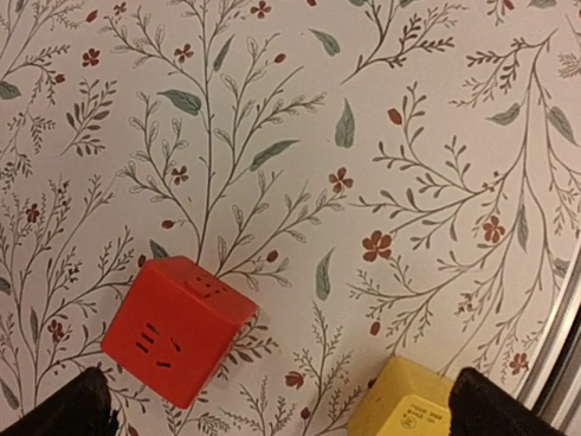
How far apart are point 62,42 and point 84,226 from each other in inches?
6.08

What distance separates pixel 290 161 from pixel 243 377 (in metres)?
0.141

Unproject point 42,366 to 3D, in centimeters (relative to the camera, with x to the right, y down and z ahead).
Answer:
(-19.2, 12.0, 26.1)

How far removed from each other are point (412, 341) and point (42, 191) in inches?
11.11

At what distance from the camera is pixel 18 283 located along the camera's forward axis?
265 mm

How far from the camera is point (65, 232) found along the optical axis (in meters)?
0.262

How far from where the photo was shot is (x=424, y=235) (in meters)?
0.241

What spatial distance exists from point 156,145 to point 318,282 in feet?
0.457

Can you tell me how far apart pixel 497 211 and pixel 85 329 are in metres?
0.292

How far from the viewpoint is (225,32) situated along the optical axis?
0.845 ft

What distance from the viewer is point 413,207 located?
9.52 inches

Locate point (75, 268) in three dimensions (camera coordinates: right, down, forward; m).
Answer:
(-0.154, 0.038, 0.260)

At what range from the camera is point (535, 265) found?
0.763 ft

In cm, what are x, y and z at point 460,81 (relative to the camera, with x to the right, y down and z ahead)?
(11.4, -8.9, 24.2)

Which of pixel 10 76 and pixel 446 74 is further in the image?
pixel 10 76

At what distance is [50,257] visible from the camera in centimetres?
26.3

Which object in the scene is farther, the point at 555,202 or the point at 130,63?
the point at 130,63

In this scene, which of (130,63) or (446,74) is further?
(130,63)

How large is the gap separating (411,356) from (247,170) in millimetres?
157

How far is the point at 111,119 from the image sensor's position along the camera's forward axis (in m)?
0.263

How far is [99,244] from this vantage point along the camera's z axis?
259 millimetres
